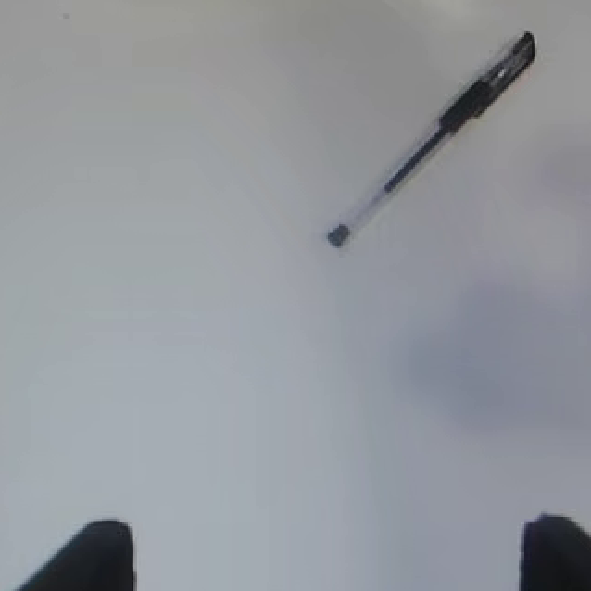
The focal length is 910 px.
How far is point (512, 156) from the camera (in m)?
0.449
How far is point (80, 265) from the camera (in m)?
0.424
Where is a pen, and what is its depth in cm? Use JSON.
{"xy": [501, 76], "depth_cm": 45.4}
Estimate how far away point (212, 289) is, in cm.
42.4
